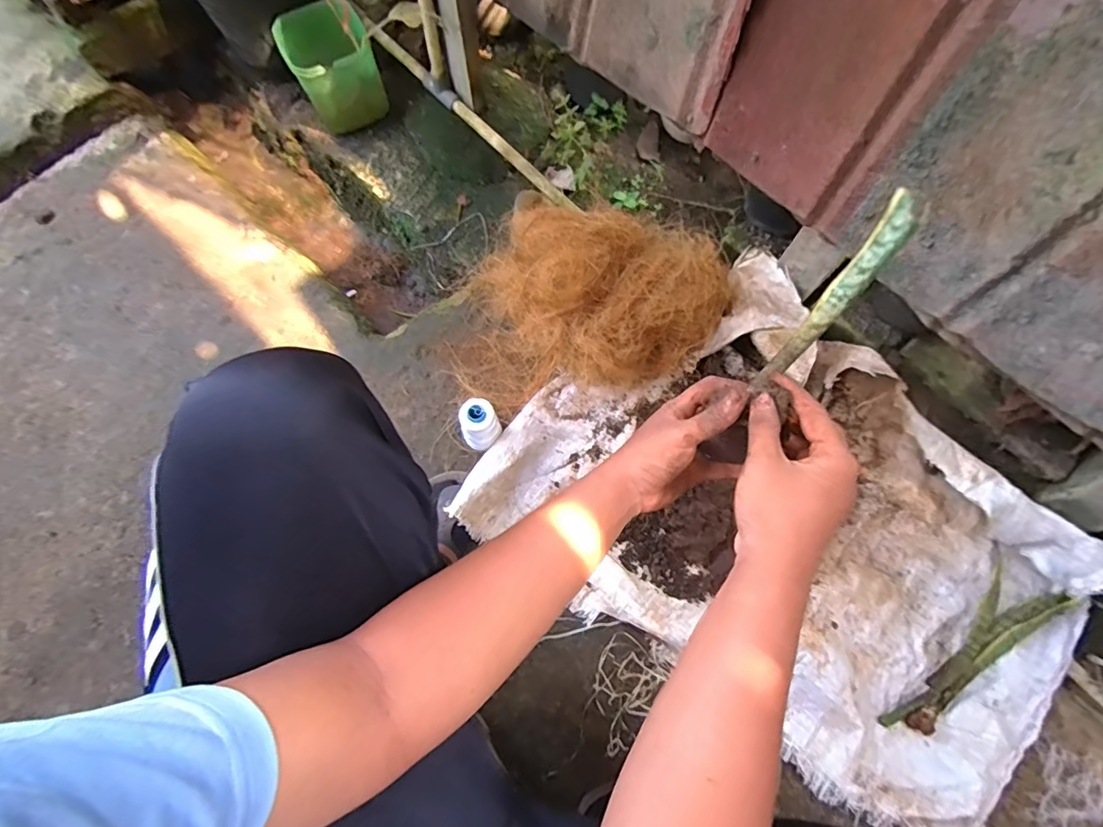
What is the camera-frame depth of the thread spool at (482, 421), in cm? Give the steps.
Edge pixels: (480, 398), (480, 452)
Real size across the line of sight ≈ 8.1 cm
Size in pixels = 452 - 398 = 54 px
Focal length ≈ 510 px
Distance from the camera = focal length · real size / size in pixels = 510 · 8.1 / 54 = 76.5 cm
